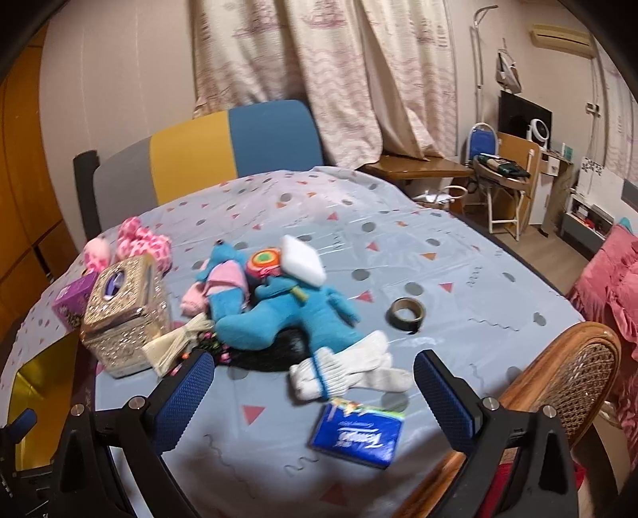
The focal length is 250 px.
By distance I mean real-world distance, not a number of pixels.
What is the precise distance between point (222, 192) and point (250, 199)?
0.678 feet

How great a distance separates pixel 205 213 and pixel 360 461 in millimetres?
745

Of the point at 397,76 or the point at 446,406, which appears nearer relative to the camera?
the point at 446,406

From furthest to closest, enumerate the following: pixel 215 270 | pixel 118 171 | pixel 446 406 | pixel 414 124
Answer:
pixel 414 124
pixel 118 171
pixel 215 270
pixel 446 406

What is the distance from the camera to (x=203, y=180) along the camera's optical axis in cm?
89.6

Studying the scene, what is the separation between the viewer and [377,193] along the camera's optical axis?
2.367ft

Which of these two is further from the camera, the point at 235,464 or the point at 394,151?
the point at 394,151

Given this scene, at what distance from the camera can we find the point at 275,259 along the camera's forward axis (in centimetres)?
33.5

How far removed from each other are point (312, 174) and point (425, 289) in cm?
58.6

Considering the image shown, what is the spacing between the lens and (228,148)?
874mm

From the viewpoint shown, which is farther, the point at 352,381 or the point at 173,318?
the point at 173,318

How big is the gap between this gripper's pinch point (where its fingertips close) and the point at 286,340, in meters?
0.169

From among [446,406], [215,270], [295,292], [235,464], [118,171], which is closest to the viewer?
[446,406]

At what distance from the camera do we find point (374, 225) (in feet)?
1.661

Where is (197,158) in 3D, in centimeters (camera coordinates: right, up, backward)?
(-48.5, 50.1, -85.9)

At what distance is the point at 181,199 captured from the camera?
790 millimetres

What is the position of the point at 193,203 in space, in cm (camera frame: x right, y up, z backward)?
(-41.8, 26.2, -75.7)

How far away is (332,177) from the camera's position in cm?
77.5

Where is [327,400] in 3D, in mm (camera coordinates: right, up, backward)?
(15, -130, -238)

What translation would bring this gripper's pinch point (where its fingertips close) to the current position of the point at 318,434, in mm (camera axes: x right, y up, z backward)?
(4, -101, -56)

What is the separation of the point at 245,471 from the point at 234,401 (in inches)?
3.38

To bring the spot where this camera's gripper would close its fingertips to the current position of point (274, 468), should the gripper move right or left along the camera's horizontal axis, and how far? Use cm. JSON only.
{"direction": "left", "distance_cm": 3.8}

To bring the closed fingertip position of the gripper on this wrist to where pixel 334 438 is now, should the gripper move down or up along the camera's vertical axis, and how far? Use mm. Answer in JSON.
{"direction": "down", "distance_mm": 103}

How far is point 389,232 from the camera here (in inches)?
19.72

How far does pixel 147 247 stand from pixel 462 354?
554 mm

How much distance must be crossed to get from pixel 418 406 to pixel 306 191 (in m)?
0.561

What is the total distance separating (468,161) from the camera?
4.505 feet
